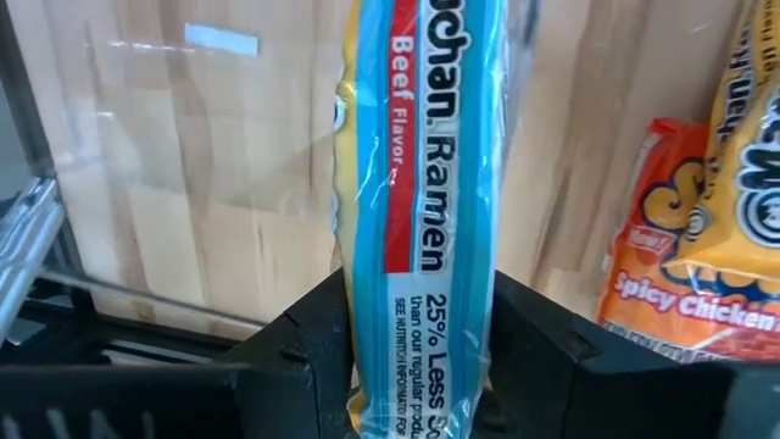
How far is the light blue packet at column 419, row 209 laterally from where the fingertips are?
left: 4 millimetres
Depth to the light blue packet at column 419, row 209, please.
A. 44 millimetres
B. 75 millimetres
B
